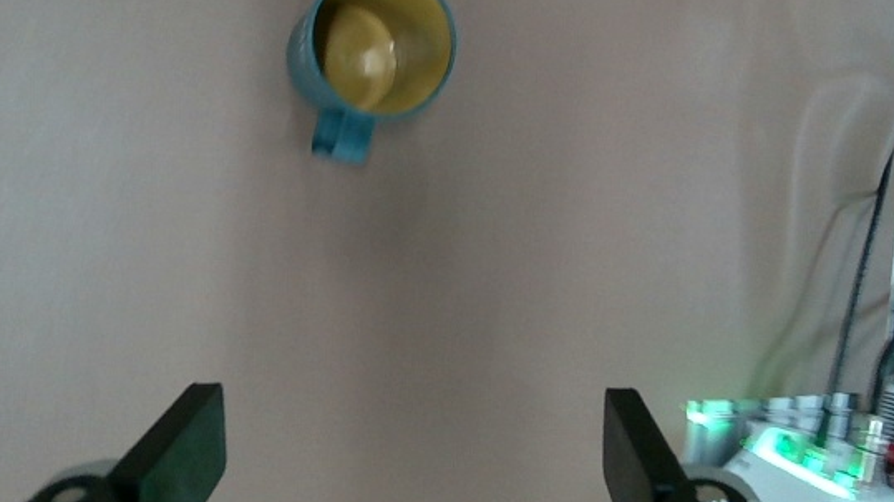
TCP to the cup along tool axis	0.281 m
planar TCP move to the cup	0.047 m left / 0.110 m up
